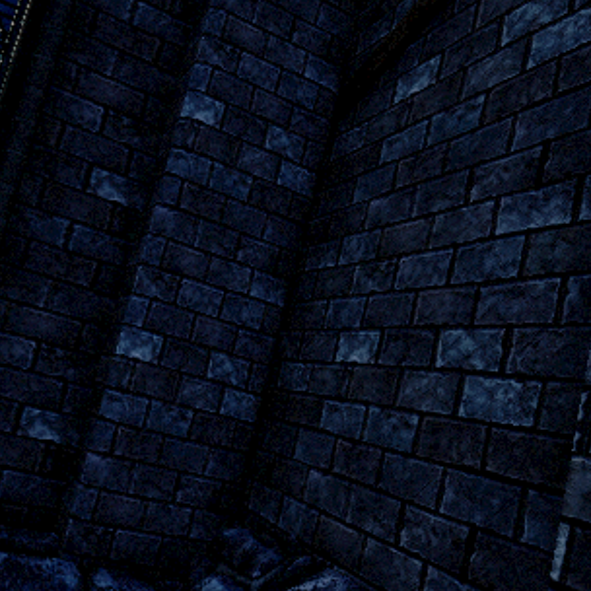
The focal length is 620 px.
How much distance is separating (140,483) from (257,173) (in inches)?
79.1

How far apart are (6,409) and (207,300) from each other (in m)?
1.34

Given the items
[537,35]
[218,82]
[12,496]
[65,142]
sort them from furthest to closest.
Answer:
[218,82], [65,142], [12,496], [537,35]

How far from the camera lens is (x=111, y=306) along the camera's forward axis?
370cm

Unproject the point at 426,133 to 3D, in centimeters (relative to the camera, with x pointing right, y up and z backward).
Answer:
(65, 85, -348)

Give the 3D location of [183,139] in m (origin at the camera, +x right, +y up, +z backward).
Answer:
(-0.69, 0.94, -3.72)

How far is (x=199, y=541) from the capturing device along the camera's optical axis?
11.8 feet

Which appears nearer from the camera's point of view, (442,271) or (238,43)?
(442,271)

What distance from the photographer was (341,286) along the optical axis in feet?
12.2

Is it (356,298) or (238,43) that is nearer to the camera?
(356,298)

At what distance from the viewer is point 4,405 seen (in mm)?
3340

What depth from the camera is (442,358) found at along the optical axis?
9.39 feet

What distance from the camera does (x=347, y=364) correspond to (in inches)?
135

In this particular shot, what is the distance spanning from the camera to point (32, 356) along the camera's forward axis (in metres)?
3.44

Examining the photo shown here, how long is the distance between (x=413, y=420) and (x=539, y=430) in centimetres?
63

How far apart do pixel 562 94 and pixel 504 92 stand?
1.12ft

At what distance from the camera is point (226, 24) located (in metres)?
3.90

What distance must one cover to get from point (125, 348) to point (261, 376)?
0.88m

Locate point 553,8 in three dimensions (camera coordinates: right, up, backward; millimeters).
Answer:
(1073, 1234, -2980)

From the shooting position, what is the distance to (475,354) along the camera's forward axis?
107 inches

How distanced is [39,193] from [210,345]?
4.49ft

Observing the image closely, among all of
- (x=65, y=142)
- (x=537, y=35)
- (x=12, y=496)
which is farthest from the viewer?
(x=65, y=142)

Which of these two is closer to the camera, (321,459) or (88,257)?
(321,459)
